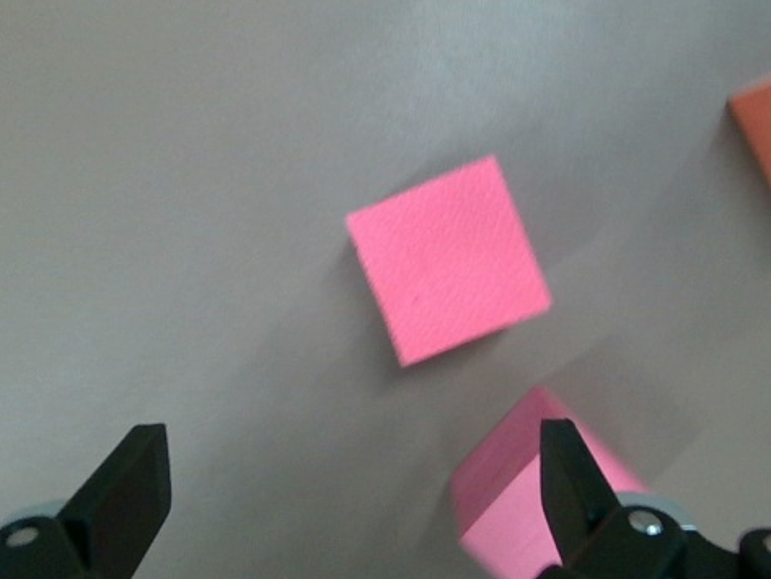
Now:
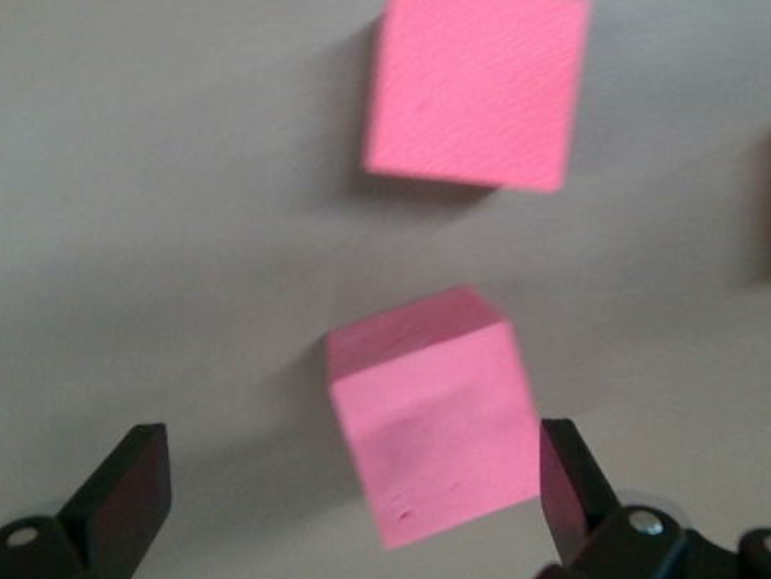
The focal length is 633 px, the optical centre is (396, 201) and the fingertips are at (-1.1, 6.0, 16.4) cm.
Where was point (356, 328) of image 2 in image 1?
[469, 468]
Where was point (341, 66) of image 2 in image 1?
[349, 272]
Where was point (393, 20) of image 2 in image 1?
[362, 252]
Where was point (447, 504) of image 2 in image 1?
out of view
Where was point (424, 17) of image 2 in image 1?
[382, 238]
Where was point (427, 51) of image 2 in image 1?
[398, 260]
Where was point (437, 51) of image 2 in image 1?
[405, 256]
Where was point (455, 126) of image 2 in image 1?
[448, 301]
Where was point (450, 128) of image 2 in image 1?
[445, 304]
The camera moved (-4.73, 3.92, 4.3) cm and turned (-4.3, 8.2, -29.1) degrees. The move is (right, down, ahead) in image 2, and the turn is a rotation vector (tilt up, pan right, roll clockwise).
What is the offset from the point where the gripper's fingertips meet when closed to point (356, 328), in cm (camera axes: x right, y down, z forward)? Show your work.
Match in image 1: (469, 468)
Lens distortion: small
With the camera's turn undone = (469, 468) rotated by (4.3, -8.2, 29.1) degrees = (257, 397)
Disparity in x = 257 - 356 = -99 px
Pixels from centre = 257 - 396 = -139 px
Depth = (focal length * move right - pixels from centre * move ahead) / disparity = (633 * (-4.73) - (-139) * 4.3) / (-99) = (-2994.09 - (-597.7)) / (-99) = -2396.39 / (-99) = 24.2 cm
Right of the camera = (x - centre x) * depth / focal length = (356 - 396) * 24.2 / 633 = -1.5 cm
Down from the camera = (y - centre y) * depth / focal length = (328 - 201) * 24.2 / 633 = 4.9 cm
Offset = (right, down, depth) - fingertips = (-1.5, 4.9, 24.2) - (-1.1, 6.0, 16.4) = (-0.4, -1.1, 7.8) cm
Would closing now pinch that exact spot? no
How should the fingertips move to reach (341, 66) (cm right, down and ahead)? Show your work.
Match in image 1: (349, 272)
Lens distortion: small
With the camera's turn undone = (349, 272) rotated by (4.3, -8.2, 29.1) degrees = (243, 172)
Disparity in y = 172 - 66 = 106 px
Pixels from centre = 172 - 201 = -29 px
Depth = (focal length * move down - pixels from centre * move ahead) / disparity = (633 * 3.92 - (-29) * 4.3) / 106 = (2481.36 - (-124.7)) / 106 = 2606.06 / 106 = 24.6 cm
Right of the camera = (x - centre x) * depth / focal length = (341 - 396) * 24.6 / 633 = -2.1 cm
Down from the camera = (y - centre y) * depth / focal length = (66 - 201) * 24.6 / 633 = -5.2 cm
Offset = (right, down, depth) - fingertips = (-2.1, -5.2, 24.6) - (-1.1, 6.0, 16.4) = (-1.0, -11.2, 8.2) cm
Would closing now pinch that exact spot? no
